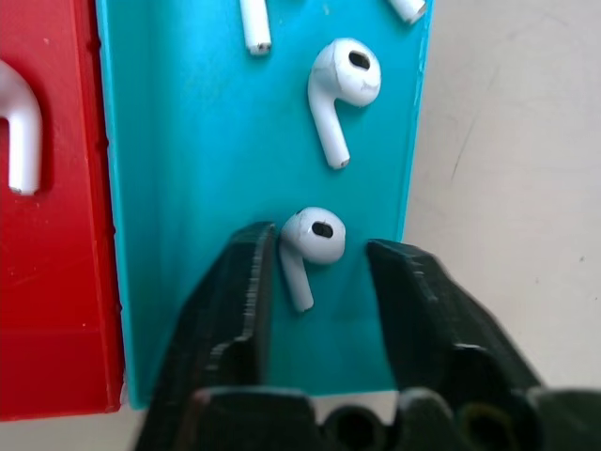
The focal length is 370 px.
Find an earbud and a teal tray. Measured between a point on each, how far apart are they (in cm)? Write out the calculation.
Earbud: pixel (314, 234), depth ≈ 9.7 cm
Teal tray: pixel (216, 152), depth ≈ 9.9 cm
Offset across the image ≈ 3.4 cm
Depth offset = 9.9 - 9.7 = 0.2 cm
Straight-line distance = √(offset across the image² + depth offset²) = √(3.4² + 0.2²) = 3.4 cm
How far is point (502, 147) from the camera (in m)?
0.120
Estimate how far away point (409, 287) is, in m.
0.075
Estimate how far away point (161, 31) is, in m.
0.090
